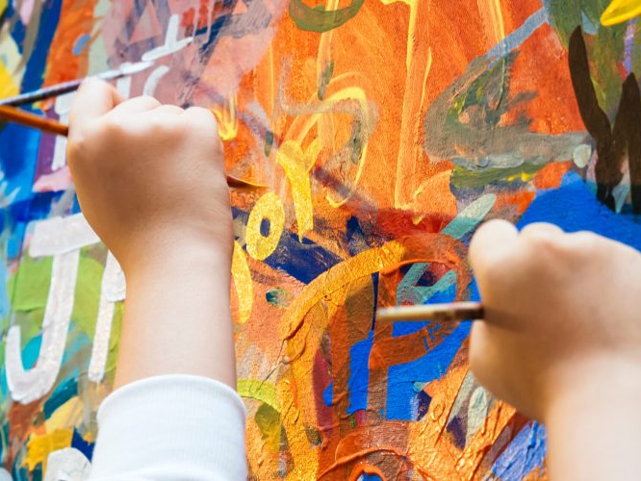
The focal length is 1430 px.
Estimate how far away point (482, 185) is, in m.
0.822
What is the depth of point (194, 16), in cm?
102.9
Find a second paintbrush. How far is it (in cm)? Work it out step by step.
Pixel: (433, 313)
Edges: (374, 316), (483, 310)
Apparent size = √((483 - 374)² + (316 - 310)²) = 109 px
Actual size ≈ 4.7 cm
Depth = focal length · actual size / apparent size = 1430 · 4.7 / 109 = 61.7 cm
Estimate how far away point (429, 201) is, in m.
0.846
